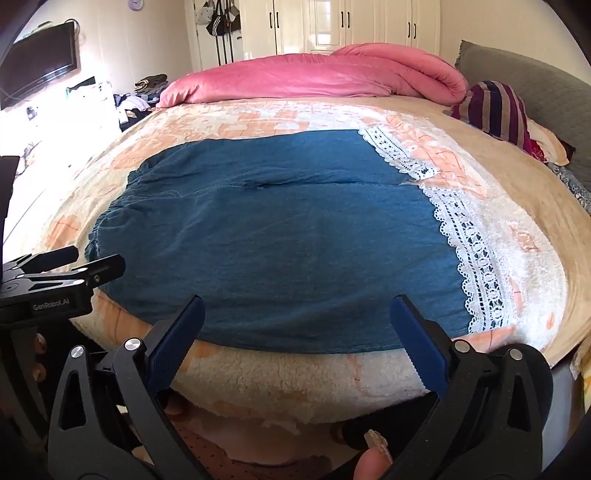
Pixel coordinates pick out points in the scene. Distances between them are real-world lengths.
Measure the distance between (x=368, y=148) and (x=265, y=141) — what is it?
19.2 centimetres

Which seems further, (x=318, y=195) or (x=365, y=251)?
(x=318, y=195)

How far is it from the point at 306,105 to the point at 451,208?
582 millimetres

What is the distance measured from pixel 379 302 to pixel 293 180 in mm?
186

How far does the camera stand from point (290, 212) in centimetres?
24.5

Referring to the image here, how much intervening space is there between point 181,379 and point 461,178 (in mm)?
482

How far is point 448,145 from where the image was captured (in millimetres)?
401

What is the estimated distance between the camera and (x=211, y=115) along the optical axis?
611mm

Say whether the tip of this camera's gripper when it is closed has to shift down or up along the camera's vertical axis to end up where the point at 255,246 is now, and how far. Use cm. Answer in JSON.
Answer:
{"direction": "up", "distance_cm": 2.7}

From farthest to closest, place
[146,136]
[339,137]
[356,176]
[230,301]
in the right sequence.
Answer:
[146,136] → [339,137] → [356,176] → [230,301]

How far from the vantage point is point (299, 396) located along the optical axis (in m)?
0.15

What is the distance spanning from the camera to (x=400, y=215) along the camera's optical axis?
0.23 meters

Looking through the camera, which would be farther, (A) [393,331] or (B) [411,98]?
(B) [411,98]

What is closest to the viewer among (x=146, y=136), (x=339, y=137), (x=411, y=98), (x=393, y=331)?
(x=393, y=331)

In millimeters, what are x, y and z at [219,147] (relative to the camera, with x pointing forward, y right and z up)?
(367, -134, 156)

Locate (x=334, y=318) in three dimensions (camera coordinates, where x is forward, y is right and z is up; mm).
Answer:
(163, 30, -62)

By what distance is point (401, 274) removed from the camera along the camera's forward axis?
0.18 metres

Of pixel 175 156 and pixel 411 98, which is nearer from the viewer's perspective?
pixel 175 156

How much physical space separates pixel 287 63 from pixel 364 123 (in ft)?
1.88

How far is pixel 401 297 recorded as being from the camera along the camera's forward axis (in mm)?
97

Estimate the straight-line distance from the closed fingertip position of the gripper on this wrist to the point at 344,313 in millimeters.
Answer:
56

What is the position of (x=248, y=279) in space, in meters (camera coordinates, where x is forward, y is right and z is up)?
(0.191, -0.040, -0.037)

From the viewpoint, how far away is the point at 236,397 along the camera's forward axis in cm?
15.6

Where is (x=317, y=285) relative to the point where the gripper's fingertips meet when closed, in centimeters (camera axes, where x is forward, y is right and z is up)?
(5.3, 1.7, -0.4)

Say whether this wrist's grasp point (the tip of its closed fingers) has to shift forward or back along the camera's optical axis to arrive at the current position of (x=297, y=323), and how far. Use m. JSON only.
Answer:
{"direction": "forward", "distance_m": 0.032}

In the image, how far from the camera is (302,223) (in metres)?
0.23

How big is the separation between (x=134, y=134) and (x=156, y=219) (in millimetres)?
639
